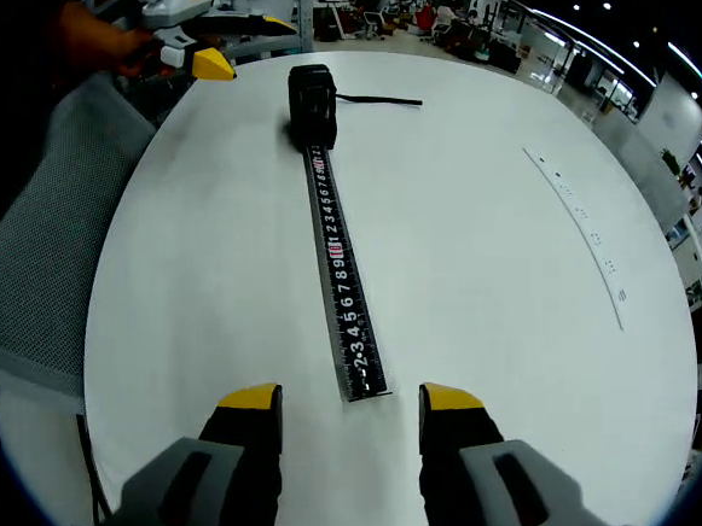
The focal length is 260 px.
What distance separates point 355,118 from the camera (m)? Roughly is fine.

0.29 m

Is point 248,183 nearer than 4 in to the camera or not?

no

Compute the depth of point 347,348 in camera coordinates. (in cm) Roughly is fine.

15 cm

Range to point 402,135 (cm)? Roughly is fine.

28 cm

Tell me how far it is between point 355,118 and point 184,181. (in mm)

223 mm

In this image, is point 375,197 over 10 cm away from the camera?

yes

